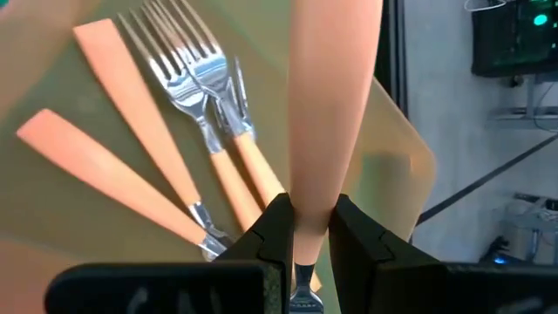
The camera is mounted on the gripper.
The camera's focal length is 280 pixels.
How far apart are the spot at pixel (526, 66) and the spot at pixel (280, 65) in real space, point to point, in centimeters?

approximately 240.1cm

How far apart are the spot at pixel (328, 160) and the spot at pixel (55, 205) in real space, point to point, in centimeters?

approximately 14.9cm

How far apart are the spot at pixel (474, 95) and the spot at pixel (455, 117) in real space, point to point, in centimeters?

approximately 32.9cm

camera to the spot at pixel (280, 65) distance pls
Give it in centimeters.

approximately 21.3cm

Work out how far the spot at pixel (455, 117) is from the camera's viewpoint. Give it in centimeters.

approximately 202.2cm

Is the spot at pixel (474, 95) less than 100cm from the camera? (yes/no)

no

